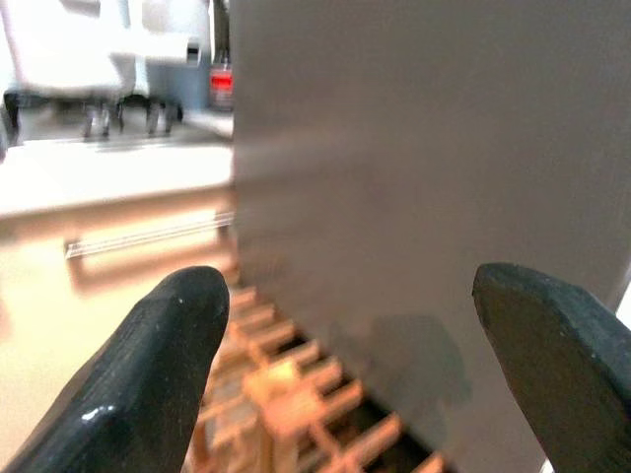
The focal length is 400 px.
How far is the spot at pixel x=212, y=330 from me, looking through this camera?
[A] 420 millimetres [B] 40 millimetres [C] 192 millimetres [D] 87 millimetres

[D] 87 millimetres

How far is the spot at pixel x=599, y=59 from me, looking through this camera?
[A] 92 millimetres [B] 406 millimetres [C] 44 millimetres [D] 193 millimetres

[D] 193 millimetres

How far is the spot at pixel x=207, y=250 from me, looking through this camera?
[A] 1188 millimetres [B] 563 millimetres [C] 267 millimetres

[B] 563 millimetres

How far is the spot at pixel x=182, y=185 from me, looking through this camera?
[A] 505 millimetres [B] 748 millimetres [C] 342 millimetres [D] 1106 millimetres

[A] 505 millimetres

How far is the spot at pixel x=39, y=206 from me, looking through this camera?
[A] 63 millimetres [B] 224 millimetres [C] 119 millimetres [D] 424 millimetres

[D] 424 millimetres

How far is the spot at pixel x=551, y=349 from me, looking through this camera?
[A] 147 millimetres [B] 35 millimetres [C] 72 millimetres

[C] 72 millimetres

